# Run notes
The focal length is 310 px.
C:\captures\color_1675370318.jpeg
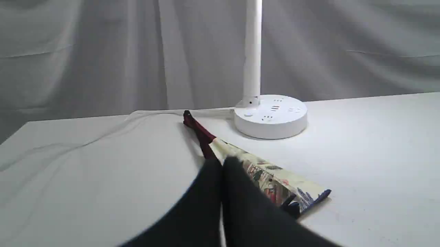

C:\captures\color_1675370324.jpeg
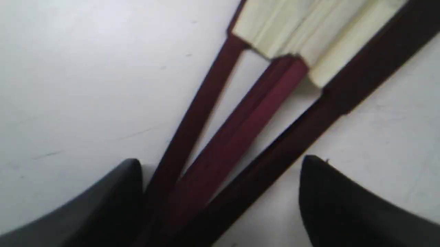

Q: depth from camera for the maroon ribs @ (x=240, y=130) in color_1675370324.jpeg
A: 13.2 centimetres
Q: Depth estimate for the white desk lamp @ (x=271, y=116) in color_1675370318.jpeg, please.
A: 58.5 centimetres
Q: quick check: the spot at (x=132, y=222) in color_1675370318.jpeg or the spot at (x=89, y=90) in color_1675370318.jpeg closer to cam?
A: the spot at (x=132, y=222) in color_1675370318.jpeg
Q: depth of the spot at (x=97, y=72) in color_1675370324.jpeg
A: 13.2 centimetres
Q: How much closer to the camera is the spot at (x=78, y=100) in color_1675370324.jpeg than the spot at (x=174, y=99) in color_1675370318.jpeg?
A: 133.6 centimetres
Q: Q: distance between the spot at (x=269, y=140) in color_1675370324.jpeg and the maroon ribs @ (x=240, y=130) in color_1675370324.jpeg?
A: 2.0 centimetres
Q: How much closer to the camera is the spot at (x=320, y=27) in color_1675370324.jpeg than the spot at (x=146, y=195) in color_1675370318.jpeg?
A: 31.1 centimetres
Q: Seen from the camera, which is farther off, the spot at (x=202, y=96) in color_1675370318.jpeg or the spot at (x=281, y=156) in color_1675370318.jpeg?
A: the spot at (x=202, y=96) in color_1675370318.jpeg
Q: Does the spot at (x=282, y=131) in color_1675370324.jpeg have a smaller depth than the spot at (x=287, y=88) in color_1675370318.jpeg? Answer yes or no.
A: yes
